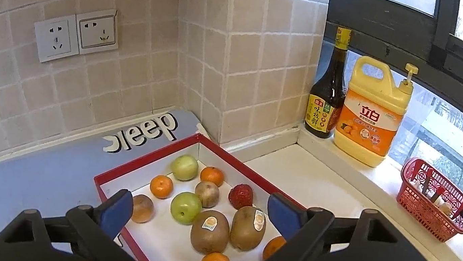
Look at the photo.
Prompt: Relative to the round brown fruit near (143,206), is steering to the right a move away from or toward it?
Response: away from

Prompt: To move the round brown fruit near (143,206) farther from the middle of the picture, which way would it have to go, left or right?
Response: left

